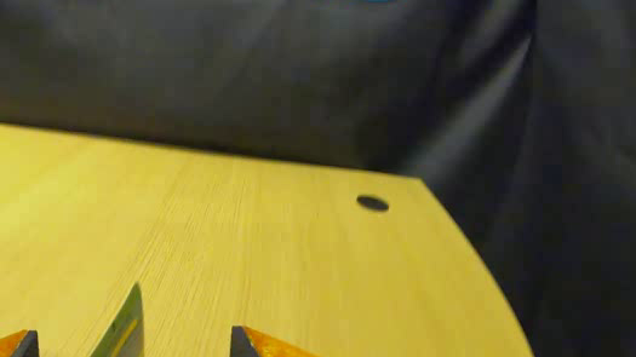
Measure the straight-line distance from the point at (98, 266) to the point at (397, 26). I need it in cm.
~68.8 centimetres
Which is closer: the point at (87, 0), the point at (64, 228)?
The point at (64, 228)
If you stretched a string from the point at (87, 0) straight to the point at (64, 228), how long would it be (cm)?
~49.1 centimetres
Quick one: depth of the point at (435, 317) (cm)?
~41.2 centimetres
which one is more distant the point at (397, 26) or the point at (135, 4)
The point at (397, 26)
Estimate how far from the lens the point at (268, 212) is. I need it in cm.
~55.0 centimetres
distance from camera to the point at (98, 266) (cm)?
~34.3 centimetres
